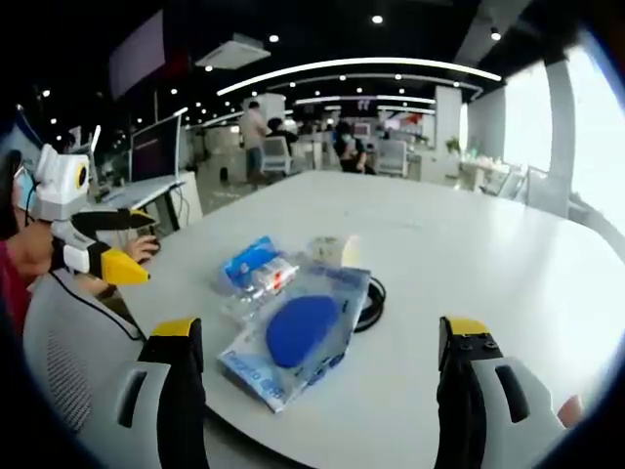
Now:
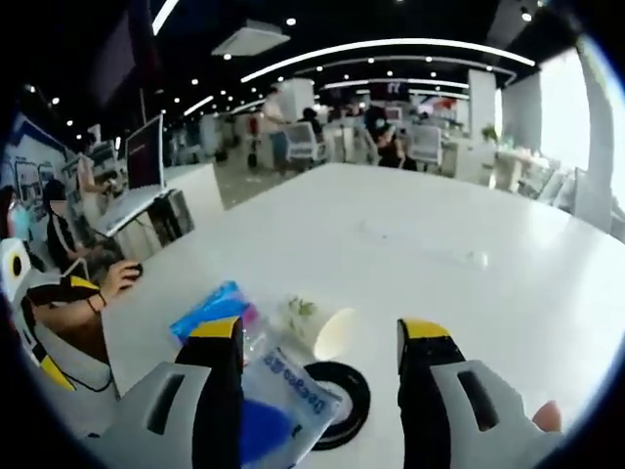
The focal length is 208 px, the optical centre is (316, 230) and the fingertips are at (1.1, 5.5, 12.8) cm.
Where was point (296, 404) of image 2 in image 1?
[340, 289]
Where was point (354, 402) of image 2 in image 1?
[372, 299]
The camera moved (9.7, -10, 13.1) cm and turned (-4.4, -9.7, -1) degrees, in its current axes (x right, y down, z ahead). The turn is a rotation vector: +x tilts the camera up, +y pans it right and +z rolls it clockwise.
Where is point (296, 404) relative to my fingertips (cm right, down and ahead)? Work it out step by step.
Match in image 1: (340, 289)
Lens distortion: too large to triangulate
Estimated depth ≈ 14.3 cm
Right of the camera ≈ -1.9 cm
Down from the camera ≈ 16.2 cm
From the fingertips = (right, down, depth) − fingertips = (-1.9, 16.2, 14.3) − (1.1, 5.5, 12.8) = (-3.0, 10.7, 1.5) cm
Between the fingers? no
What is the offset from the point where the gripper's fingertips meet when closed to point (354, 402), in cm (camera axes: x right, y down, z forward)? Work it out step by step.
Match in image 1: (372, 299)
Lens distortion: too large to triangulate
Estimated depth ≈ 16.5 cm
Right of the camera ≈ 4.0 cm
Down from the camera ≈ 18.5 cm
From the fingertips = (right, down, depth) − fingertips = (4.0, 18.5, 16.5) − (1.1, 5.5, 12.8) = (2.9, 13.0, 3.7) cm
Between the fingers? no
